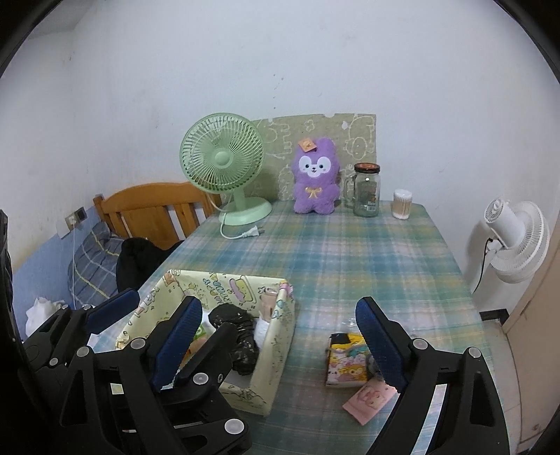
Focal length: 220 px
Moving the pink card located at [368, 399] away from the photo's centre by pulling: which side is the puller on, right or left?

right

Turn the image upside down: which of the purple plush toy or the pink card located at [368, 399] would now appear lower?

the purple plush toy

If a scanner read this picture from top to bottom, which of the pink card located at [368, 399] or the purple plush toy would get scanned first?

the purple plush toy

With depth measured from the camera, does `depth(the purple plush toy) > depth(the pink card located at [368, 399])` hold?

yes

